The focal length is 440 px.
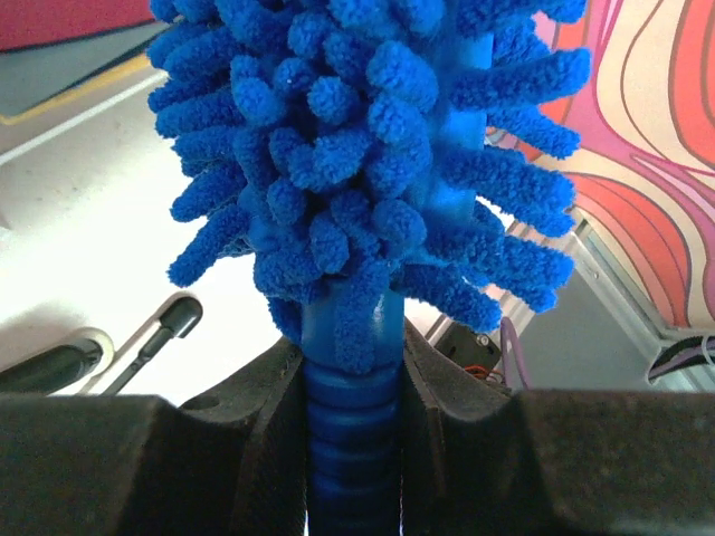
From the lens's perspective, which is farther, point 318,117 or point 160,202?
point 160,202

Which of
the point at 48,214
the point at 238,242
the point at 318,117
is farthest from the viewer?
the point at 48,214

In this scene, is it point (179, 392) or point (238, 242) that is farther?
point (179, 392)

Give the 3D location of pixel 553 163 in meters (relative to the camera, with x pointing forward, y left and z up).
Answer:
(0.523, -0.234, 0.125)

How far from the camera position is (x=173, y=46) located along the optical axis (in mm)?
96

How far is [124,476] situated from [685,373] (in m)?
0.72

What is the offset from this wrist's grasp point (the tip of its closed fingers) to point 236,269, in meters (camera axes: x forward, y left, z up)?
(0.243, 0.107, 0.016)

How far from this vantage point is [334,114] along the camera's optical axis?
0.08 metres

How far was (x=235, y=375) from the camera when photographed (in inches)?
3.57

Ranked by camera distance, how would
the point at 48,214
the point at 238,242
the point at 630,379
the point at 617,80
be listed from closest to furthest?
1. the point at 238,242
2. the point at 48,214
3. the point at 617,80
4. the point at 630,379

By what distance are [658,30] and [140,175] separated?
1.438ft

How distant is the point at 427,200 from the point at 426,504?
0.177 ft

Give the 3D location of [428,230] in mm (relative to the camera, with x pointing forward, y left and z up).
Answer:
(86, -14, 7)

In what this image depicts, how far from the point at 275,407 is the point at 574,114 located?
1.597 ft

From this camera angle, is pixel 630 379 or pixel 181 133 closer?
pixel 181 133

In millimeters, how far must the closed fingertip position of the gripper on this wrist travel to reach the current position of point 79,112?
211

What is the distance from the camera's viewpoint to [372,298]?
88 millimetres

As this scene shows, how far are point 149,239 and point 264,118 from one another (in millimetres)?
327

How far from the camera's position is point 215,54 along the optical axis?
0.09 m

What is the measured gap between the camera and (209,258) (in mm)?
95

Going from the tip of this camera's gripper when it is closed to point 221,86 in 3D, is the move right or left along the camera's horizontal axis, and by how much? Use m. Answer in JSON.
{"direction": "left", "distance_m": 0.028}

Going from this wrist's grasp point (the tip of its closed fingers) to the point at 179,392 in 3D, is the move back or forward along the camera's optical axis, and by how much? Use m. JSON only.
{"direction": "forward", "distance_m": 0.221}

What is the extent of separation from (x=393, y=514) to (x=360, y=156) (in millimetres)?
81

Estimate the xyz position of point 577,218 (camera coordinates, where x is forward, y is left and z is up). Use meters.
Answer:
(0.557, -0.280, 0.063)

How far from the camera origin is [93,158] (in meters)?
0.35

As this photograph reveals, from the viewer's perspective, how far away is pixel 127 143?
36.4cm

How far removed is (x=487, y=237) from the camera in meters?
0.08
